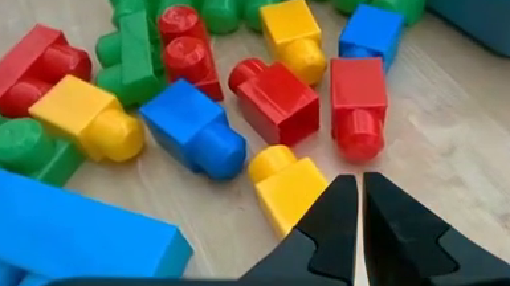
To get the tool pointing straight at the long blue block seen at <12, 233>, which way do I go and by how much? [mm] -> 150 left, 63 down
Find: distance between gripper tips and the red block seen at <280, 103>. [mm] Digits only. -> 136
How far laterally do the gripper fingers have to travel to be aligned with the yellow block seen at <77, 110>? [mm] -> 145 left
What's the approach distance from the fingertips to the yellow block seen at <77, 110>? [mm] Digits only. -> 128
How far ahead, along the approach direction, is the long blue block seen at <12, 233> from the gripper fingers? [mm] Digits only. -> 67
